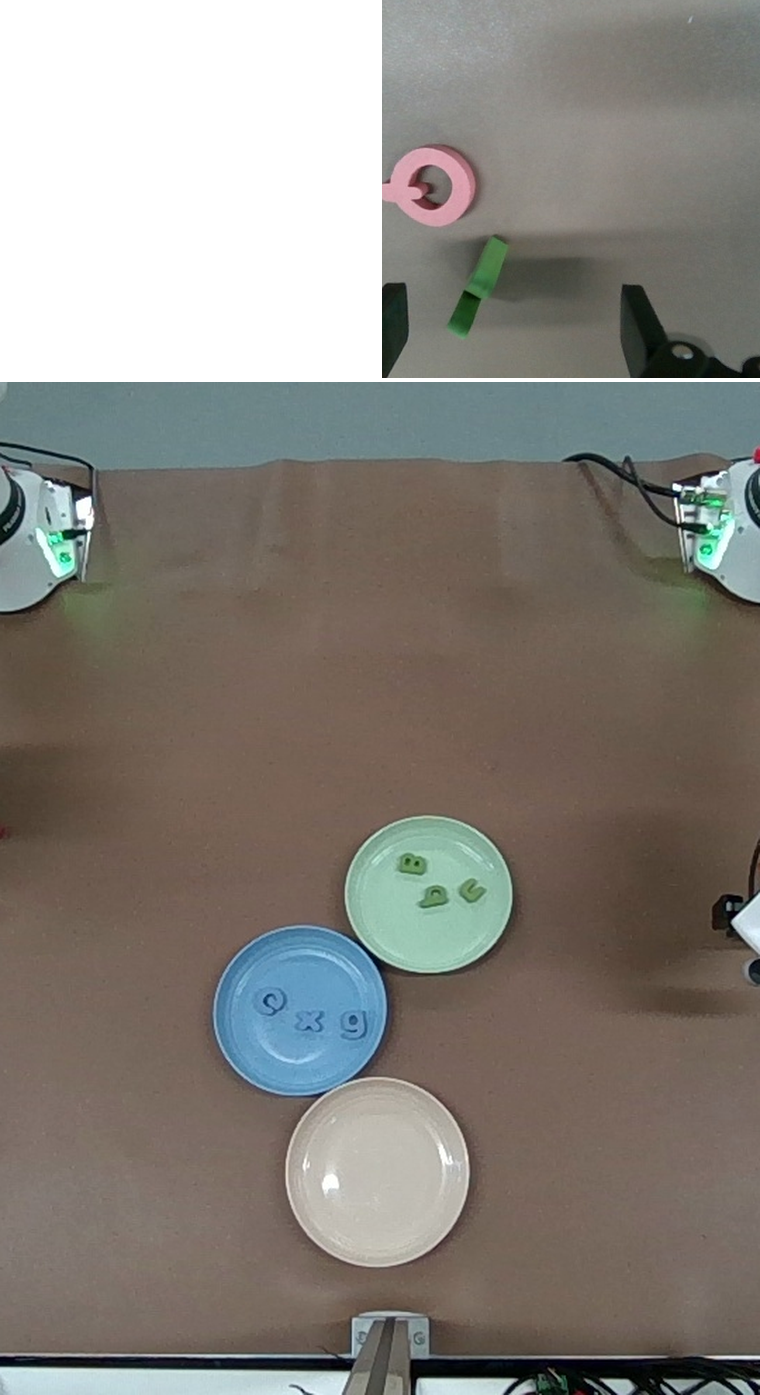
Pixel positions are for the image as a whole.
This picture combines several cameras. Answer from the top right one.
* **TCP lateral offset to the green letter at 479,286 (centimeters):** 1.2 to the left
* **sideways alignment to the pink letter at 435,186 (centimeters):** 3.3 to the left
* **the green letter at 479,286 height off gripper centerline, wrist view (centimeters):** 1.3 up
* **the green letter at 479,286 depth (from camera) (centimeters):** 15.9
* **the pink letter at 435,186 approach depth from the fingertips (centimeters):** 1.8
